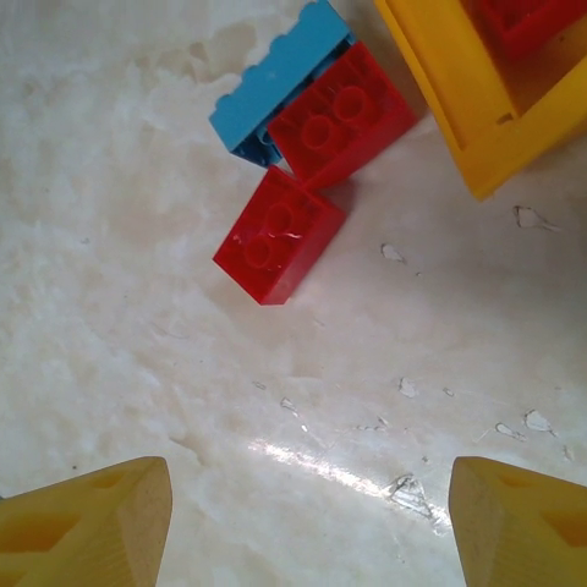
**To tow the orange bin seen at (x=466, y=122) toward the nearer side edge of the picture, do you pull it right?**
yes

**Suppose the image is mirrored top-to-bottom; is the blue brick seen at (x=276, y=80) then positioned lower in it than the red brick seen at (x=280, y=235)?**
yes

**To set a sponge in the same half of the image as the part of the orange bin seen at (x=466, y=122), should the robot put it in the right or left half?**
right

